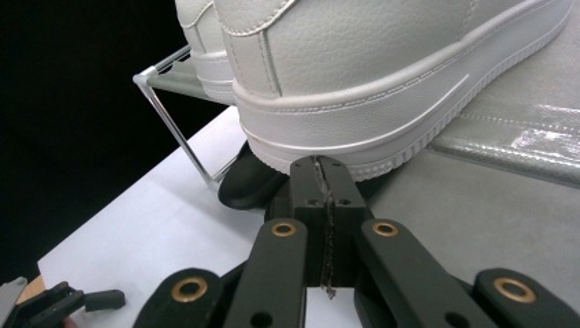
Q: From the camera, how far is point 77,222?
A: Around 112.9 centimeters.
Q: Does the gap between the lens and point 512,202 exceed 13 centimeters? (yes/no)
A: Yes.
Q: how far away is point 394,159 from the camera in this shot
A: Around 12.1 centimeters.
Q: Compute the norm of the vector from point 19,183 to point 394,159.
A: Around 127.3 centimeters.
